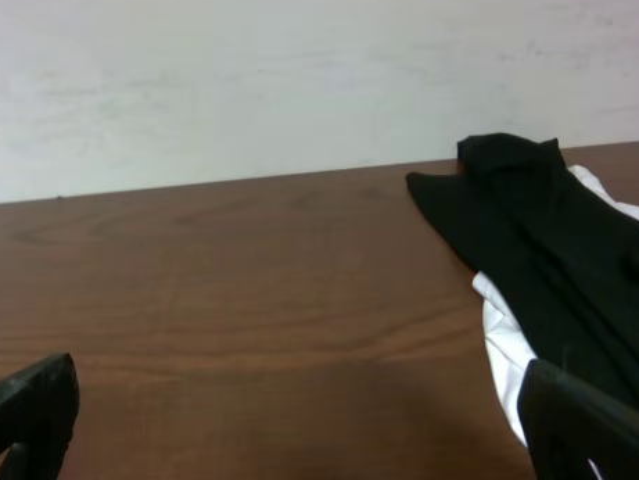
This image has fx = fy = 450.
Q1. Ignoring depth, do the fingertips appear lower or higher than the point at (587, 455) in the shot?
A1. In the shot, the fingertips appear higher than the point at (587, 455).

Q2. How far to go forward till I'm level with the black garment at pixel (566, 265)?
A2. 0.226 meters or so.

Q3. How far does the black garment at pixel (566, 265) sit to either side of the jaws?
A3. 0.201 meters to the right to line up with the black garment at pixel (566, 265).

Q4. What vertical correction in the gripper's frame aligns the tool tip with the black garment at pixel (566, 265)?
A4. For the arm to point straight at the black garment at pixel (566, 265), its up/down shift in the gripper's frame is 0.095 meters down.

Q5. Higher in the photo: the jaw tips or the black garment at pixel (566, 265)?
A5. The black garment at pixel (566, 265) is higher in the photo.

